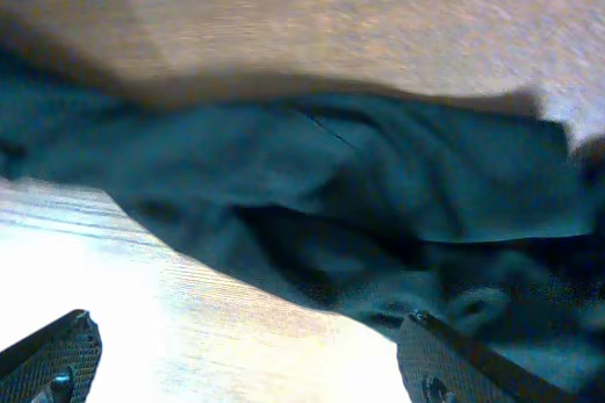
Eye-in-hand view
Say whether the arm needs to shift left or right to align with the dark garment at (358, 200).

right

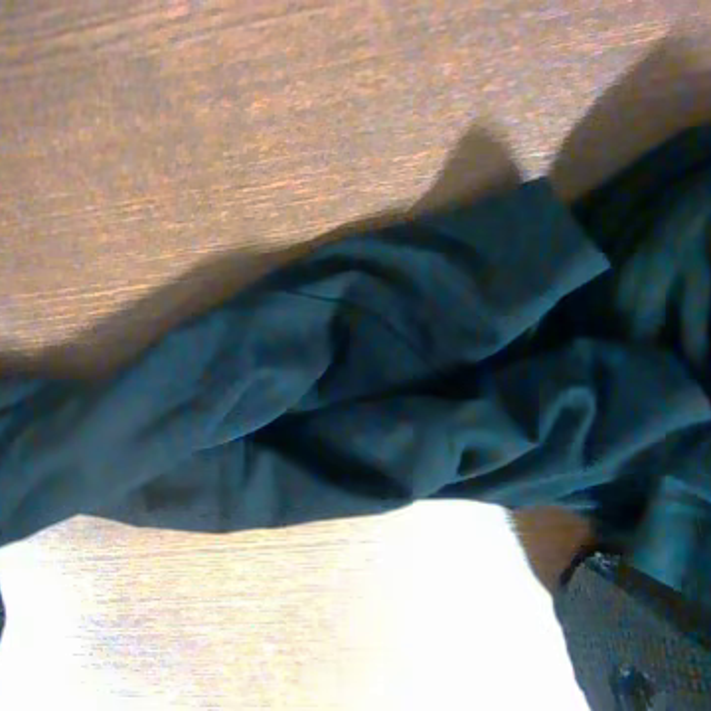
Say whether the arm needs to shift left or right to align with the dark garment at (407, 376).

right

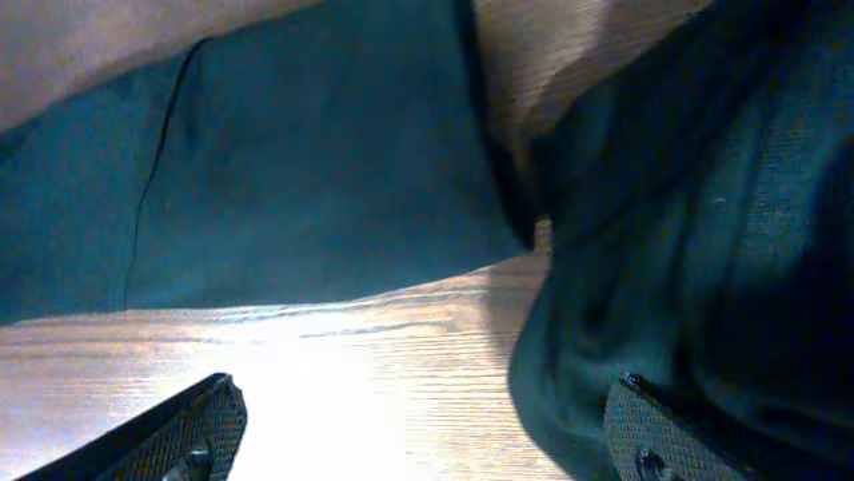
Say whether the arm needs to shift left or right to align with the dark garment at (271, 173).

left

